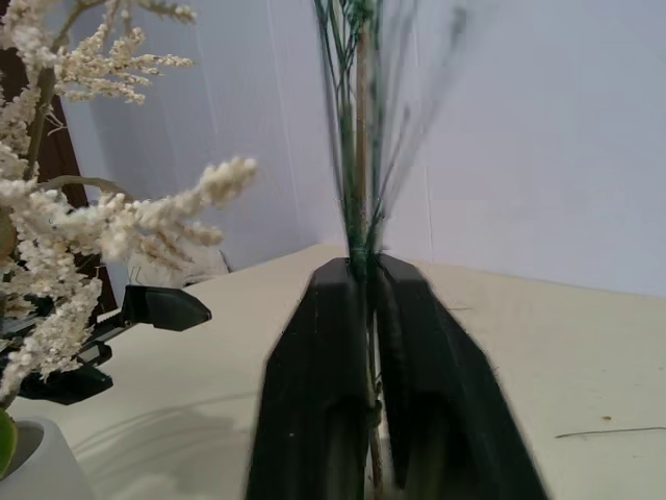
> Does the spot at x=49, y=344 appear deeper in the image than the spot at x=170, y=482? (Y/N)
N
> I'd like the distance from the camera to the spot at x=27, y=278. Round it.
Around 5 inches
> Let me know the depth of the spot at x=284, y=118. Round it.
Around 35 inches
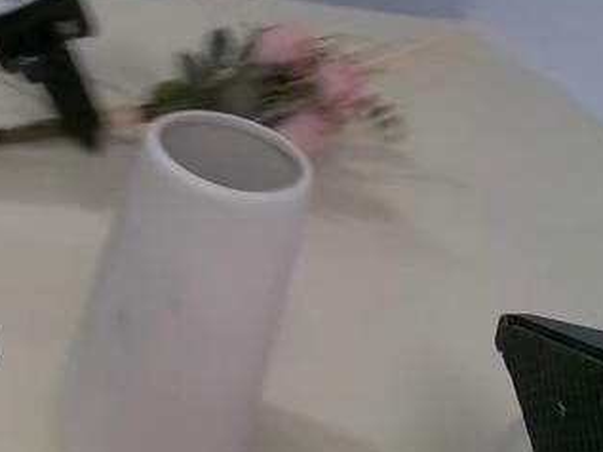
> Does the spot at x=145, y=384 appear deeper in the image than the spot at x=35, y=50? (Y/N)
N
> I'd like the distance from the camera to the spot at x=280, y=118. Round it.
Around 18 inches
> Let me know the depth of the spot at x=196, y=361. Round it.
Around 10 inches
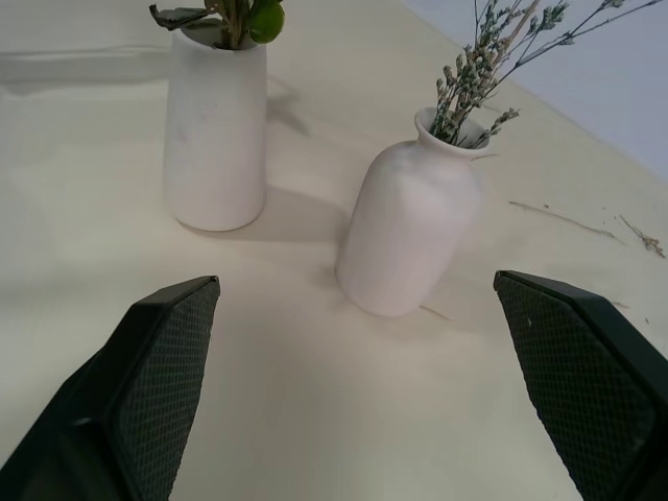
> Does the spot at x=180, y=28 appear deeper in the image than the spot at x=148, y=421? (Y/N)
Y
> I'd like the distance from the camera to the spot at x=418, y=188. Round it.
Around 9 inches
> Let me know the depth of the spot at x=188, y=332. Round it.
Around 3 inches
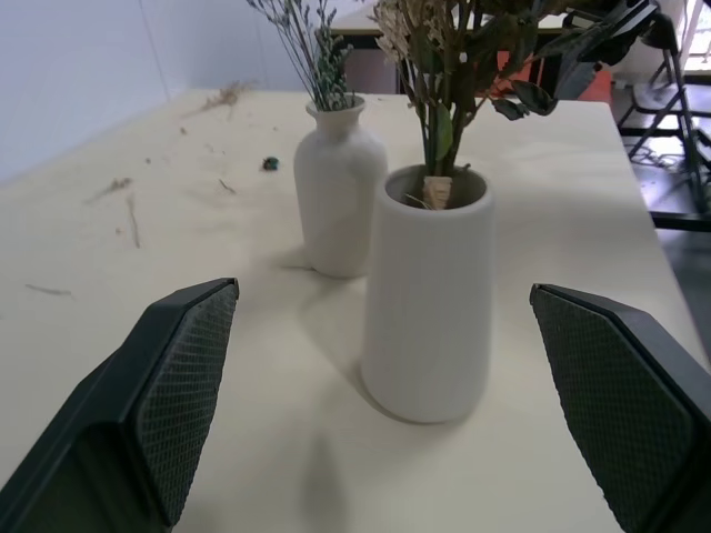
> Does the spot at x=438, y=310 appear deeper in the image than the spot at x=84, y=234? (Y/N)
N
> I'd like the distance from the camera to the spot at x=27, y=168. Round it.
Around 22 inches
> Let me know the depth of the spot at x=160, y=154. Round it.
Around 25 inches
